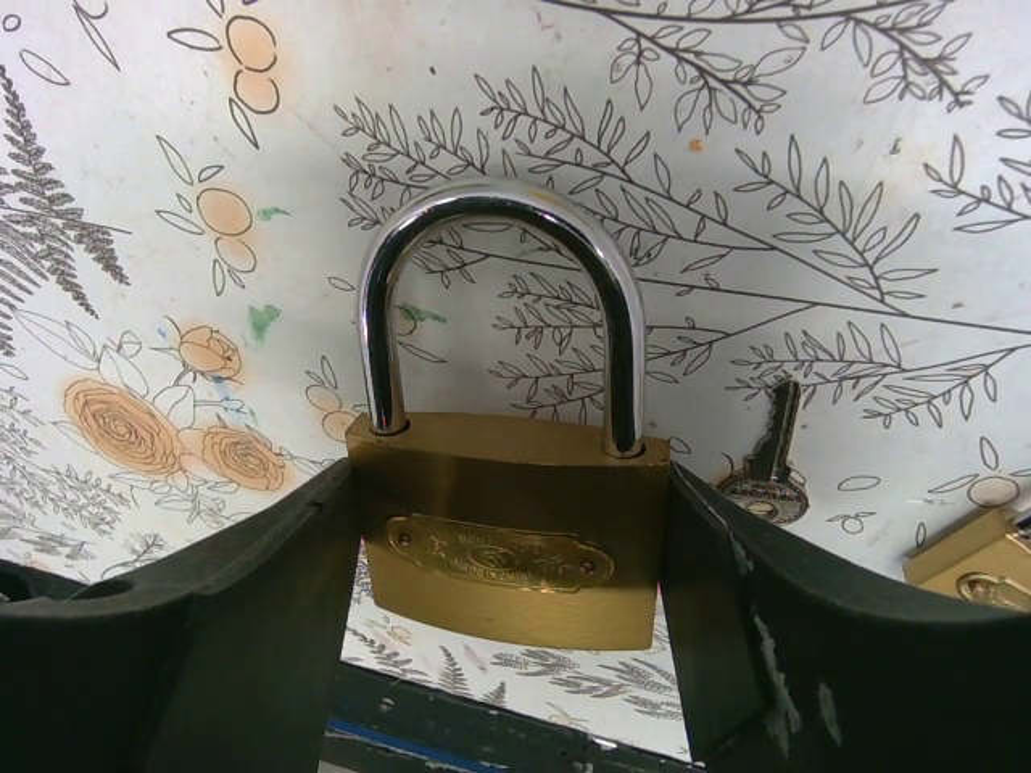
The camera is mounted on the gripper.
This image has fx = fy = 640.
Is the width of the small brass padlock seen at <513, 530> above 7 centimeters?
no
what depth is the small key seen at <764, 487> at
14.5 centimeters or so.
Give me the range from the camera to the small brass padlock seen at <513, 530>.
Estimated at 12.5 centimeters.
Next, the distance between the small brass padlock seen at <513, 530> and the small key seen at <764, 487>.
I get 6.1 centimeters.
